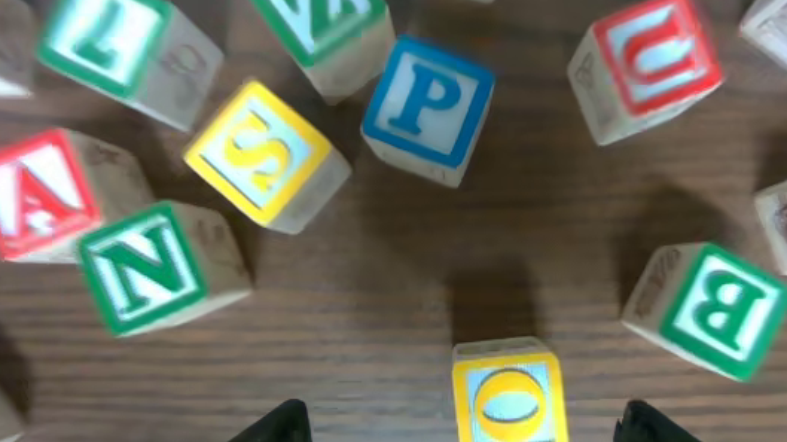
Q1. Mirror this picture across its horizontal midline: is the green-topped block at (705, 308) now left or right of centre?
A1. right

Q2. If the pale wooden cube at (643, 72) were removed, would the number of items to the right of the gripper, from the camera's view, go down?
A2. yes

